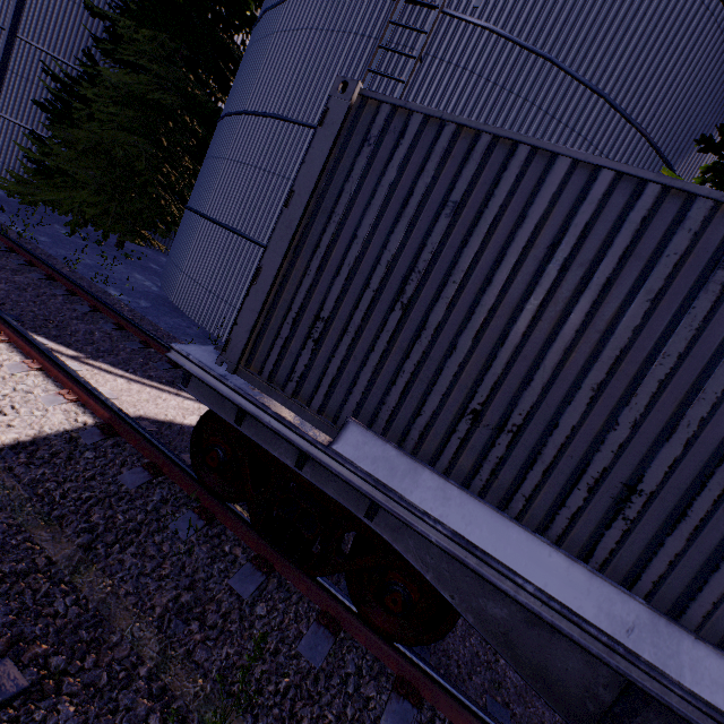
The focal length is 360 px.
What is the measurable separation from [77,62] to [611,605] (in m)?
23.4

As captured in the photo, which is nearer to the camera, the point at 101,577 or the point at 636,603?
the point at 636,603

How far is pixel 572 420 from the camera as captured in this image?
240 cm

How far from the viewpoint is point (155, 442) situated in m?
3.96

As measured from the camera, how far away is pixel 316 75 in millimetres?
8906

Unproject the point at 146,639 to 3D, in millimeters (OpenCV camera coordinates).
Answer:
(-1509, 1945, 2535)

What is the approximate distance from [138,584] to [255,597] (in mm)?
908

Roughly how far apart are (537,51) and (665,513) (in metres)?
9.48

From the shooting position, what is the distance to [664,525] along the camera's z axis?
225 centimetres

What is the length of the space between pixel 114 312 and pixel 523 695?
27.9 feet

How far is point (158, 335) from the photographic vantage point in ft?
25.1

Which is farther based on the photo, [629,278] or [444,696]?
[444,696]

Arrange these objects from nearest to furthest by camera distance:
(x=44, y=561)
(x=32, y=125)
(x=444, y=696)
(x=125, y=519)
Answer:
1. (x=44, y=561)
2. (x=444, y=696)
3. (x=125, y=519)
4. (x=32, y=125)

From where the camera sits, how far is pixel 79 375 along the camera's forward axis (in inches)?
176

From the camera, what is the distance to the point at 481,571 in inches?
94.7

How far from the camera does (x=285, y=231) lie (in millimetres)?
3107

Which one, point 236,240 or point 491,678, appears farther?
point 236,240

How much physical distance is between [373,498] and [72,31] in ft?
73.9

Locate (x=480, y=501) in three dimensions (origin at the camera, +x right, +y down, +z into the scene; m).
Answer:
(0.84, 0.99, 2.57)

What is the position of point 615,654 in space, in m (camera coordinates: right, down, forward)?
(1.51, 1.74, 2.15)

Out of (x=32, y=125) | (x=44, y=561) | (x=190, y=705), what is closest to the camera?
(x=190, y=705)

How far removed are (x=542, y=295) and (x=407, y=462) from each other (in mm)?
1518

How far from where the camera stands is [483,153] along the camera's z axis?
2594 mm
